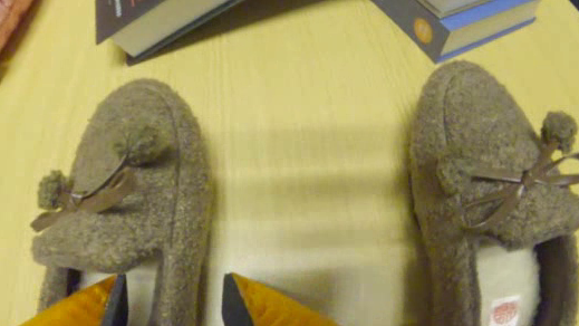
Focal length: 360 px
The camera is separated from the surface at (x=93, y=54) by 28.2 centimeters.
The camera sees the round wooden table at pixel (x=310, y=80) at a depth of 26.2 centimeters.
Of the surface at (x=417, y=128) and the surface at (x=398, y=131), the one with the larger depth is the surface at (x=398, y=131).
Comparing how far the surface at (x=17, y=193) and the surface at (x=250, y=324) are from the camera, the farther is the surface at (x=17, y=193).
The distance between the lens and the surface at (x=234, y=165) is 22.9 centimeters.
